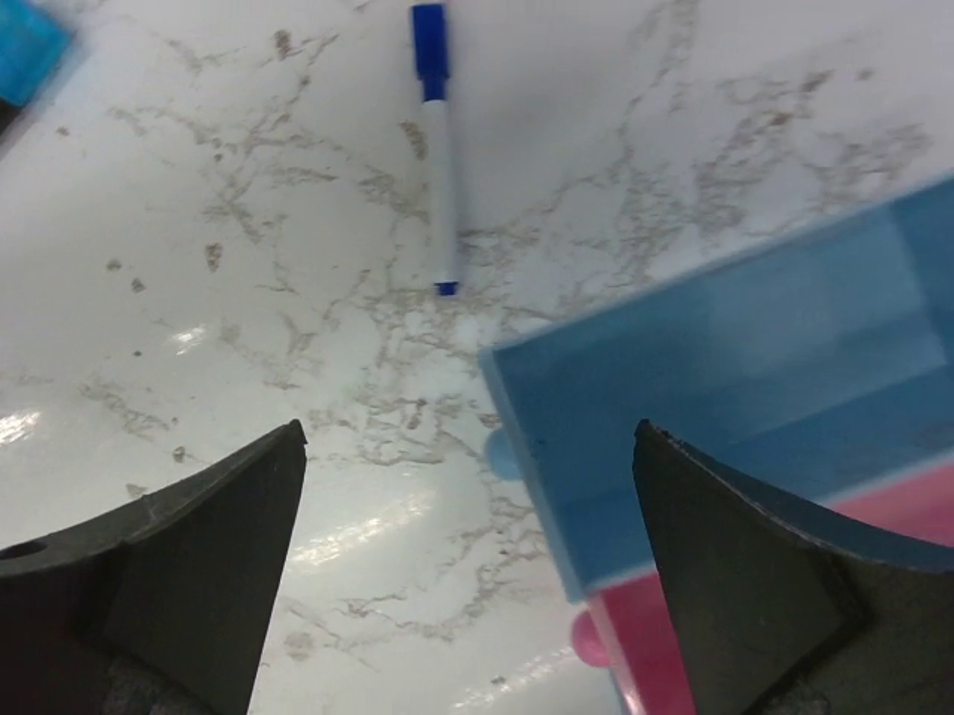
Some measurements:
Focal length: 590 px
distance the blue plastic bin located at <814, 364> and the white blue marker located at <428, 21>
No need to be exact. 19 centimeters
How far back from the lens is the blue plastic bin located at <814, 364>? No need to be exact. 23 centimeters
